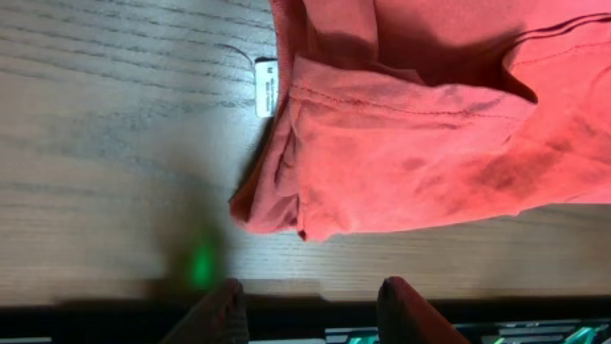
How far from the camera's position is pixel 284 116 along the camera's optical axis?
202mm

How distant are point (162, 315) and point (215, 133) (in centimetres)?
18.3

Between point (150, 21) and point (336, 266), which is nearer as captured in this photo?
point (150, 21)

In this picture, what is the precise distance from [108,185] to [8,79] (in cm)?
7.3

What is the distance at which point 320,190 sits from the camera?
0.693 feet

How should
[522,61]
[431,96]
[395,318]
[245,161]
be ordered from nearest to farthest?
[395,318], [431,96], [522,61], [245,161]

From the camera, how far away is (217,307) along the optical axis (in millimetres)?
78

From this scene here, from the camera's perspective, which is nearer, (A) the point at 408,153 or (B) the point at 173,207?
(A) the point at 408,153

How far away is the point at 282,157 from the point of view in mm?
215

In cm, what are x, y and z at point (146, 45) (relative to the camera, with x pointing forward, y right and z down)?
(18.1, -6.7, -5.4)

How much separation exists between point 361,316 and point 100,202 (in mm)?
229

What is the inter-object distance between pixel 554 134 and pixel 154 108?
0.684 feet

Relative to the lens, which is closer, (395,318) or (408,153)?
(395,318)

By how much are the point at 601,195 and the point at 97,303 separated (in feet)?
1.163

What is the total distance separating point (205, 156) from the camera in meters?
0.229

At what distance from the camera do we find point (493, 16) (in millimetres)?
174

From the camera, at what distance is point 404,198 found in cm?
22.8

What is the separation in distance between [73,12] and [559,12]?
0.197 metres

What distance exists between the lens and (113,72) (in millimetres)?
188

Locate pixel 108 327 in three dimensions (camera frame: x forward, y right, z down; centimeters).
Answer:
(31.9, -14.3, 11.2)

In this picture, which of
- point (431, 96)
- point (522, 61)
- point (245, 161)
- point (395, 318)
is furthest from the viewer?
point (245, 161)

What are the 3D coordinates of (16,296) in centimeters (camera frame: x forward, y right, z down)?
(30.1, -19.8, 8.5)

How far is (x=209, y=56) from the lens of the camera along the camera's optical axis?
187 mm
